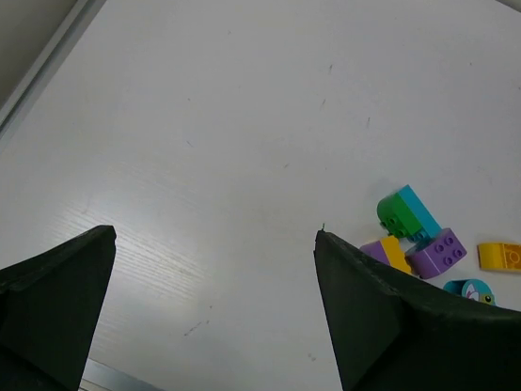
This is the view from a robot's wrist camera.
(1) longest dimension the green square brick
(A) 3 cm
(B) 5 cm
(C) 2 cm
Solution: (B) 5 cm
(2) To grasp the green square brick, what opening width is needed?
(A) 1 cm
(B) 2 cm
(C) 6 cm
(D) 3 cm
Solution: (D) 3 cm
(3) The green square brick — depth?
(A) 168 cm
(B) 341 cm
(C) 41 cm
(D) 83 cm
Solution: (C) 41 cm
